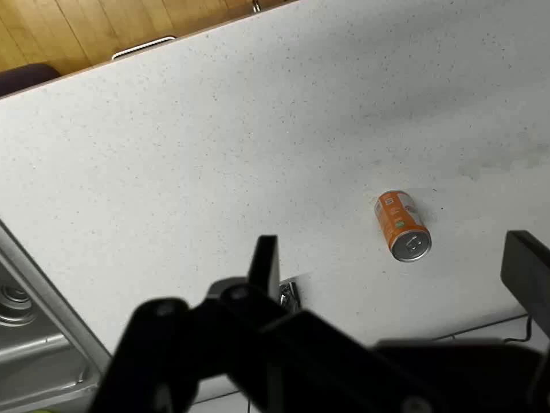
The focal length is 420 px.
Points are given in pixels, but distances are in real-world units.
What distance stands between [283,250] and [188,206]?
158 millimetres

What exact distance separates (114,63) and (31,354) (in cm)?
65.6

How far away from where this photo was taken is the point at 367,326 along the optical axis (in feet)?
2.440

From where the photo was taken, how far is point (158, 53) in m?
0.511

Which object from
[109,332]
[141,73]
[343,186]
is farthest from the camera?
[109,332]

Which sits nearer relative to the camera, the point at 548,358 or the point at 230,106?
the point at 548,358

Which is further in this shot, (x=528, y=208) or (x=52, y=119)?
(x=528, y=208)

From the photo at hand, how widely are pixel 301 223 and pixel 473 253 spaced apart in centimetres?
28.9

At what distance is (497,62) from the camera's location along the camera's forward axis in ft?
1.671

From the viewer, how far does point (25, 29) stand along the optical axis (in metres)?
1.347

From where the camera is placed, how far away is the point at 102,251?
0.658 m

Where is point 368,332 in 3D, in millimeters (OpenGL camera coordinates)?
(169, -229, -751)

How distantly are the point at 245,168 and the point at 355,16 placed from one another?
24.0 cm

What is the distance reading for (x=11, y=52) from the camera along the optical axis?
138.3cm

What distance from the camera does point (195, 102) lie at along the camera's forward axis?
21.28 inches

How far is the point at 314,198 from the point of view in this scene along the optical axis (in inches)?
23.96

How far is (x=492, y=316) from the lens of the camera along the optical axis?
739mm

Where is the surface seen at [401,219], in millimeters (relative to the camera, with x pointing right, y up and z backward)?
(169, -18, -551)

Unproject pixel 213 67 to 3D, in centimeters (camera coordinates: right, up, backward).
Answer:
(-7.4, 16.9, -51.9)

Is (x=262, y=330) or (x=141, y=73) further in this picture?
(x=141, y=73)

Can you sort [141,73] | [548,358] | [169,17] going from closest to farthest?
[548,358]
[141,73]
[169,17]

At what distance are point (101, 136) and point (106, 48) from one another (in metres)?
0.952

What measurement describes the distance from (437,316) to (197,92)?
1.820 feet
